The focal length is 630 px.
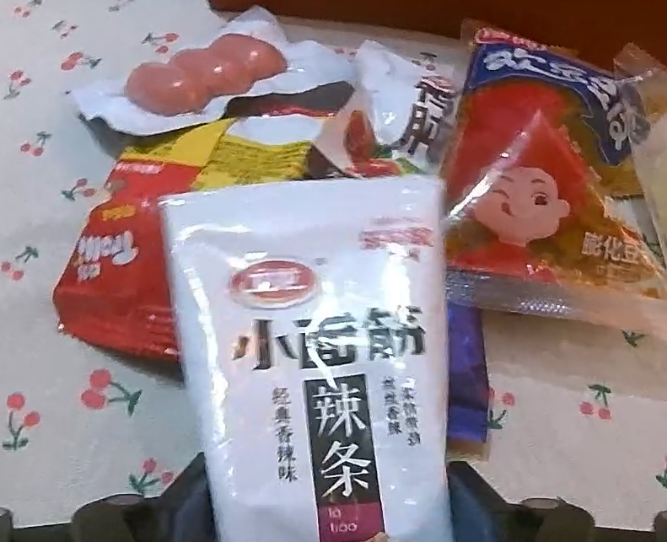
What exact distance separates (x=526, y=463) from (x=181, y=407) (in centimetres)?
9.9

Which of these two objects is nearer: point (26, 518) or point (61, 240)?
point (26, 518)

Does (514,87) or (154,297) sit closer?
(154,297)

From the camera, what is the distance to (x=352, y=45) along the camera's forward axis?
0.253 m

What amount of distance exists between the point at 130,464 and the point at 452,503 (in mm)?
89

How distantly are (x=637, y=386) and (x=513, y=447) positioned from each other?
0.049 m

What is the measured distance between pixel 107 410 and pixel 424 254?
0.323ft

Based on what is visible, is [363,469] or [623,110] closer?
[363,469]

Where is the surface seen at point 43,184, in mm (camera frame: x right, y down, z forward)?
(-104, -33, 209)

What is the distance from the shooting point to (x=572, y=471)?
0.167 m

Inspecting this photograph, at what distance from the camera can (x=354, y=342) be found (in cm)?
13.7

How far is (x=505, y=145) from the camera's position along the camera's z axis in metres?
0.176

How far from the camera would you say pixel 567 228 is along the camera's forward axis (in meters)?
0.169

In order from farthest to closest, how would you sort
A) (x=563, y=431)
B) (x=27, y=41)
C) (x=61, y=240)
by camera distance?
(x=27, y=41) → (x=61, y=240) → (x=563, y=431)

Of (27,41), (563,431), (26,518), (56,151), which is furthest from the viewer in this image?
(27,41)

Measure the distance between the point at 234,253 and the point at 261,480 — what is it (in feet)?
0.166

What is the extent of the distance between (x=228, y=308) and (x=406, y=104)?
106mm

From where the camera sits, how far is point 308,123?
7.56 inches

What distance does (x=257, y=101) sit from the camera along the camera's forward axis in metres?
0.202

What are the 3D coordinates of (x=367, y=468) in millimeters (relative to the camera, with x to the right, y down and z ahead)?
(7, 42, 129)

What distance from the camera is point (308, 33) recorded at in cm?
25.7

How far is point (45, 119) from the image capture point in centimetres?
22.6

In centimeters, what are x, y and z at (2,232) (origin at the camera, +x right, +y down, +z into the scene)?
(-11.4, -1.6, 19.8)
